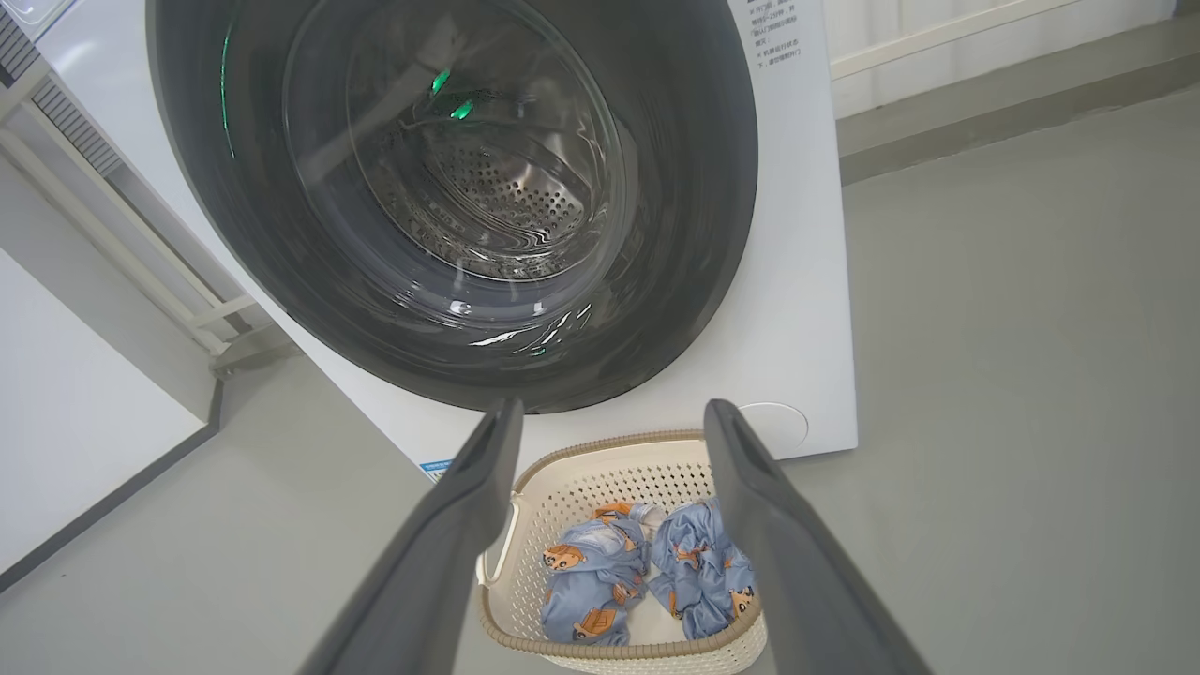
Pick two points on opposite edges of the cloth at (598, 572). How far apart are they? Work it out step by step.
Physical size ≈ 11.9 cm
Edge pixels: (543, 557), (643, 584)
Apparent size = √((643 - 543)² + (584 - 557)²) = 104 px
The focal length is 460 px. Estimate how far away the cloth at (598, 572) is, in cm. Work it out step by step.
Depth = focal length · physical size / apparent size = 460 · 11.9 / 104 = 52.6 cm
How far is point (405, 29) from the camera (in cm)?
34.4
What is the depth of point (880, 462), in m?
0.56
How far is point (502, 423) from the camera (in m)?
0.10
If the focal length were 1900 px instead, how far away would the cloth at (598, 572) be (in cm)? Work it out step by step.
Depth = focal length · physical size / apparent size = 1900 · 11.9 / 104 = 217.4 cm
